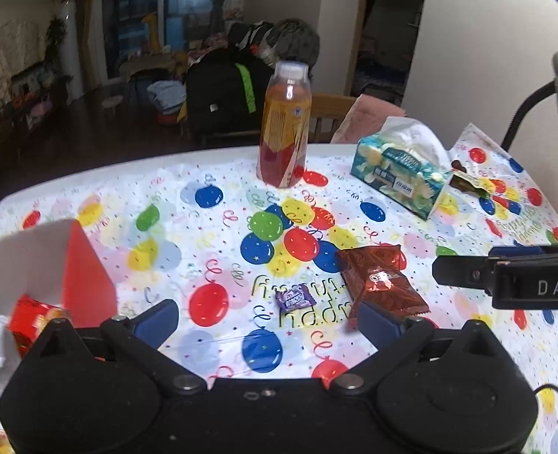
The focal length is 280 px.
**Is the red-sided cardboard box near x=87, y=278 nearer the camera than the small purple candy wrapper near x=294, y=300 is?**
Yes.

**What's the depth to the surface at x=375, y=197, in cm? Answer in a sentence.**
From the lens, the surface at x=375, y=197 is about 42.3 centimeters away.

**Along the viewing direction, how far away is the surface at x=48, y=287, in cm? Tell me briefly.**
The surface at x=48, y=287 sits 21.0 centimeters from the camera.

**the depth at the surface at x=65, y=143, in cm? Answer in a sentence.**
The surface at x=65, y=143 lies at roughly 197.3 centimeters from the camera.

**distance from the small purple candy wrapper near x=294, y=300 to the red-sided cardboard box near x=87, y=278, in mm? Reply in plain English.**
Straight-line distance, the small purple candy wrapper near x=294, y=300 to the red-sided cardboard box near x=87, y=278: 193 millimeters.

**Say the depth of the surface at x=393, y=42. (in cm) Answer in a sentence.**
From the viewpoint of this photo, the surface at x=393, y=42 is 289.3 centimeters away.

